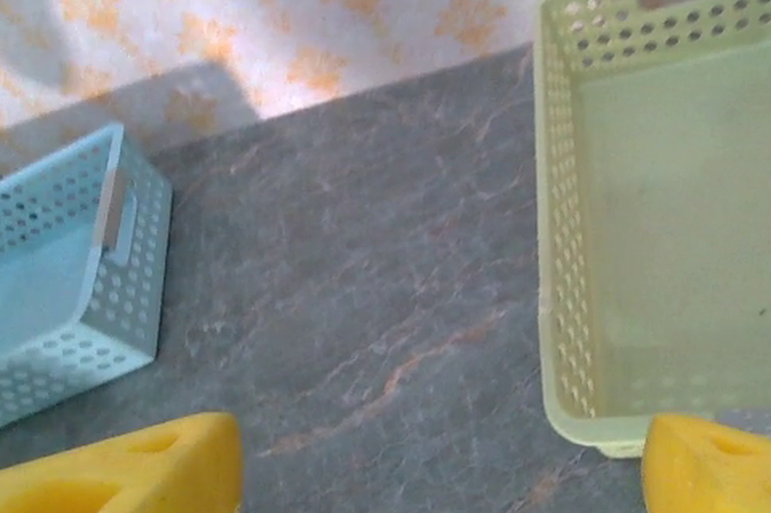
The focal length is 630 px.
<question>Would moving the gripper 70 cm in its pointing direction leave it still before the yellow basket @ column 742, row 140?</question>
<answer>No</answer>
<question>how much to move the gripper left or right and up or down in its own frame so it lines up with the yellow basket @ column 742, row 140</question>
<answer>Shift 0.187 m right and 0.059 m down.</answer>
